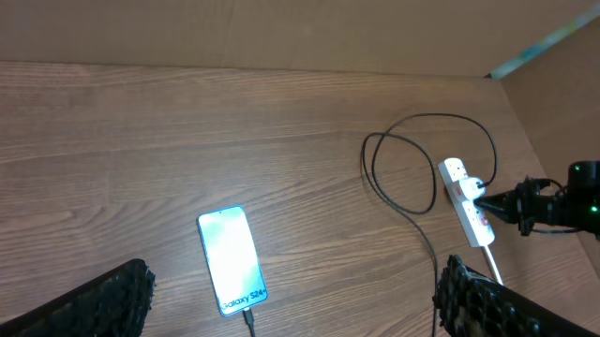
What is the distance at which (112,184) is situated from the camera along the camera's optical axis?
462 millimetres

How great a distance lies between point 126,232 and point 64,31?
0.315 metres

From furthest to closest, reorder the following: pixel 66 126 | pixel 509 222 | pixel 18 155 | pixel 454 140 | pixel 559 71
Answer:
1. pixel 559 71
2. pixel 454 140
3. pixel 509 222
4. pixel 66 126
5. pixel 18 155

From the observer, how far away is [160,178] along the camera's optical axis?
492 mm

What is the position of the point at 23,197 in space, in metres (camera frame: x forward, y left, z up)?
(0.417, 0.383, -0.040)

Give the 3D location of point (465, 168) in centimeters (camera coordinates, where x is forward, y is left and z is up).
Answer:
(76.6, -41.5, 0.0)

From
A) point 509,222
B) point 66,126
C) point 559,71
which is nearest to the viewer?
point 66,126

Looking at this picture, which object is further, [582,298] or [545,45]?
[545,45]

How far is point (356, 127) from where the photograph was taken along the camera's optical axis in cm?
68.4

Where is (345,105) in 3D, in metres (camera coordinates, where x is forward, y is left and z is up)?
(0.696, -0.101, 0.146)

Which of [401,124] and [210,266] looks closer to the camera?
[210,266]

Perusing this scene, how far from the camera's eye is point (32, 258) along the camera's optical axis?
0.397 metres

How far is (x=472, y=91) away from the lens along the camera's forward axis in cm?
90.5

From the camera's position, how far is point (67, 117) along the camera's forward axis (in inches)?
18.66

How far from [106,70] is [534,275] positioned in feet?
3.319

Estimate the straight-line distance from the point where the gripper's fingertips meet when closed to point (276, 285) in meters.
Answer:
0.433

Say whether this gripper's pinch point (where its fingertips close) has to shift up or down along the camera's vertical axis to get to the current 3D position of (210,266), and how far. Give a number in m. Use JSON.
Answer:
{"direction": "down", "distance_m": 0.116}

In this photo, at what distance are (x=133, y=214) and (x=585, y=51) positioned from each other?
1125 mm

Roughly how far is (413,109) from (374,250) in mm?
390

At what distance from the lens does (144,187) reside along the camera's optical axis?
47.8 cm

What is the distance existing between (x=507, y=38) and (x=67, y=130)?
985 mm

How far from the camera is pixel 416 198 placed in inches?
26.45

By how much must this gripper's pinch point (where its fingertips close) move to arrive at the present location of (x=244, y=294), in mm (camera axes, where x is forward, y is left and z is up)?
(372, 86, -159)

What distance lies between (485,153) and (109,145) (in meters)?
0.872

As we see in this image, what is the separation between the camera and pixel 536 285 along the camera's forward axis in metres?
0.711

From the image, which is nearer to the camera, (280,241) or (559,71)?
(280,241)

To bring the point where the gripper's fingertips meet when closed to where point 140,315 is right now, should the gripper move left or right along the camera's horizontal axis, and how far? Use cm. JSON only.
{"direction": "left", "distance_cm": 4.8}
